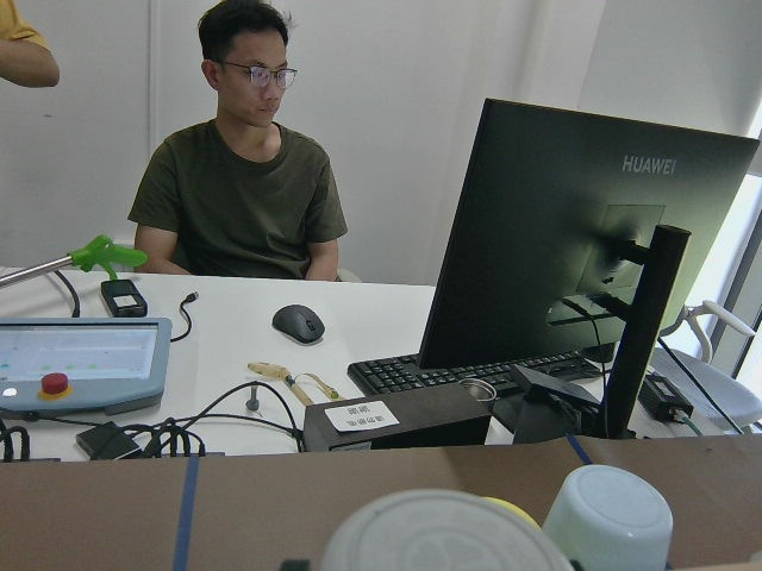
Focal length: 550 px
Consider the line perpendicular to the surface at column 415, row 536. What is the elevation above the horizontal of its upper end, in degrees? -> 81 degrees.
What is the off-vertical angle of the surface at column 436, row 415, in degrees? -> 90 degrees.
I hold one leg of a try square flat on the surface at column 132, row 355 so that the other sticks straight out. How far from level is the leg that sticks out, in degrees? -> 88 degrees.
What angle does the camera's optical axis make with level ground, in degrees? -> 21 degrees.
